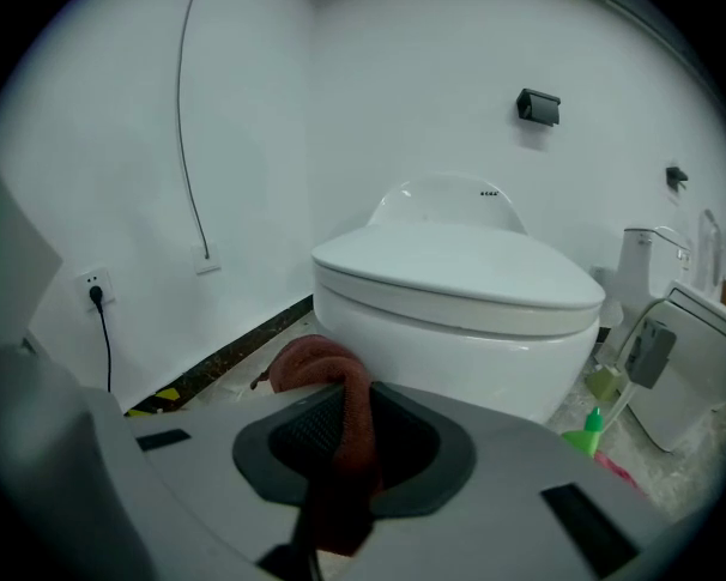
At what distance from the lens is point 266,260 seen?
711 mm

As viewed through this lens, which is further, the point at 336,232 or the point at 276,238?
the point at 336,232

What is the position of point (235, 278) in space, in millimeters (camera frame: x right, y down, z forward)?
(-466, -46, 579)

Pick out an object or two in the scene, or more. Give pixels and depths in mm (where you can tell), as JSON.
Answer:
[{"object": "reddish-brown cloth", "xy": [326, 370], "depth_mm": 103}, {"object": "green bottle", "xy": [591, 430]}]

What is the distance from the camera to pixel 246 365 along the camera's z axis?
0.572 metres

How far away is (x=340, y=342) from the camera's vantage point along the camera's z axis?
126mm

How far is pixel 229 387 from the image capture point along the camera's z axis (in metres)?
0.467

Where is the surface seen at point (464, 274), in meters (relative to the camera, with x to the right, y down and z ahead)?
(0.054, -0.009, 0.090)

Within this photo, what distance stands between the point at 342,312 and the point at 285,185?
890 mm

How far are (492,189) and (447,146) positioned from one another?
414mm

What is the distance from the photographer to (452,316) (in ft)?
0.267

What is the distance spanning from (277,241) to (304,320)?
1.393ft

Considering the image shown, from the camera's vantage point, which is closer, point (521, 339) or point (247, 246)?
point (521, 339)

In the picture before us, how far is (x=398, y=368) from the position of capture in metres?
0.097

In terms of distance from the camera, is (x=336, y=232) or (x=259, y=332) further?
(x=336, y=232)

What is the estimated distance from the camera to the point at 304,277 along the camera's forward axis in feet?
3.153

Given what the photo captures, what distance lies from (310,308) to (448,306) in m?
1.008

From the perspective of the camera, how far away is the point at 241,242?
0.589 meters
